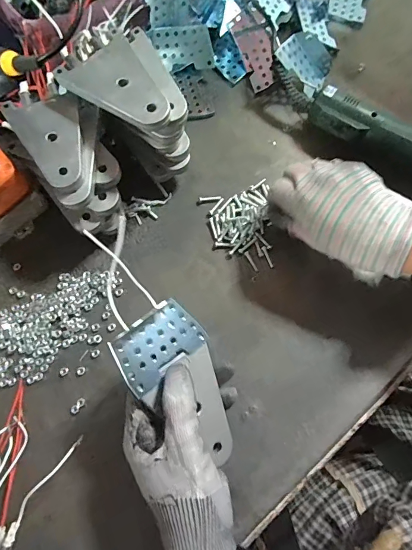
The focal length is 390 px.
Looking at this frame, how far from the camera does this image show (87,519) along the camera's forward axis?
32.9 cm

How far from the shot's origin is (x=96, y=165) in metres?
0.35

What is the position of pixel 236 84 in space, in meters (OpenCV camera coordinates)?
(0.036, -0.223, 0.462)

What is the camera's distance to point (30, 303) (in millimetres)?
383

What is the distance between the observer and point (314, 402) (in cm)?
34.1

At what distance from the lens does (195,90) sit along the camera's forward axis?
455 millimetres

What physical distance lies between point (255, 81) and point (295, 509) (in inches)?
18.34

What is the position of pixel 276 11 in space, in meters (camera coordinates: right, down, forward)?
(0.088, -0.327, 0.489)

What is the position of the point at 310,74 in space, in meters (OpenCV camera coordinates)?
(0.118, -0.226, 0.444)

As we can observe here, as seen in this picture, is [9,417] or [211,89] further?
[211,89]

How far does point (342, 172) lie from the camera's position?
0.32 m

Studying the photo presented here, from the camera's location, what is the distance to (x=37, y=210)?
0.41 m

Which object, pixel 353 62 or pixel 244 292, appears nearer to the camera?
pixel 244 292

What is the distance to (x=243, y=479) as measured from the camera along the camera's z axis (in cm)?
32.7

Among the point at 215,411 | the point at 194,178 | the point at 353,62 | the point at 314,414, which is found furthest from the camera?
the point at 353,62

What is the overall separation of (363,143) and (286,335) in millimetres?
211

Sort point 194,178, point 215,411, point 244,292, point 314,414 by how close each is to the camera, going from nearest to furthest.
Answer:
point 215,411, point 314,414, point 244,292, point 194,178

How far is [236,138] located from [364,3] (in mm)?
261

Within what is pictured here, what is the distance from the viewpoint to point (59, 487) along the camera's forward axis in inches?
13.07

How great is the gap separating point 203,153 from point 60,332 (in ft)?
0.78

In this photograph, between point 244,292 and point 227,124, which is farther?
point 227,124

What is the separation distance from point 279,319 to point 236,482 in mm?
144

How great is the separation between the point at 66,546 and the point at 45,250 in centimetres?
26.5
